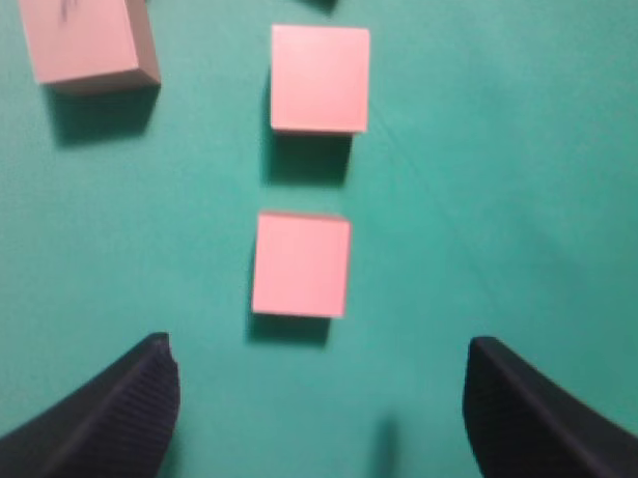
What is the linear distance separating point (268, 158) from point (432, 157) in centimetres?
6.1

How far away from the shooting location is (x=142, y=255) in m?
0.186

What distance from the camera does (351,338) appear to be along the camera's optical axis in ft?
0.645

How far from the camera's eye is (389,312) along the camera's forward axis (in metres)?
0.197

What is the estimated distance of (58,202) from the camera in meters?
0.182

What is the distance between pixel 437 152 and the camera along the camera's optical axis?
0.189m

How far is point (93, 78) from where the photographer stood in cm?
15.4

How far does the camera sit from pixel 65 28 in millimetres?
148

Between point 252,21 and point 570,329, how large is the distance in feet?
0.553

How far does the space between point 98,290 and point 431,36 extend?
15.2cm

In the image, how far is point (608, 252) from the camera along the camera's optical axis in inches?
7.97

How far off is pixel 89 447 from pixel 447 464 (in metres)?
0.163

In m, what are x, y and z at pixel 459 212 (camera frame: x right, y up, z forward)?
(0.053, 0.010, 0.193)

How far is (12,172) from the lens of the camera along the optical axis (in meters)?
0.180

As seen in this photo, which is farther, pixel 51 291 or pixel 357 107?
pixel 51 291

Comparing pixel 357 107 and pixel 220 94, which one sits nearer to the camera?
pixel 357 107

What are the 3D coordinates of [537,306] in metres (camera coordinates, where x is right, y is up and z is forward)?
(0.086, -0.026, 0.201)

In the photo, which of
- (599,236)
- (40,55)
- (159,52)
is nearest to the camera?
(40,55)

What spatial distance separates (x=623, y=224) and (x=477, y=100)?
0.078m

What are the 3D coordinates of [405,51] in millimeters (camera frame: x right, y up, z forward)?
(31, 68, 183)

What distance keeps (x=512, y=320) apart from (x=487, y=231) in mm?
37

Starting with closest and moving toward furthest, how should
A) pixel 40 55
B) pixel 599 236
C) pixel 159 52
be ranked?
1. pixel 40 55
2. pixel 159 52
3. pixel 599 236
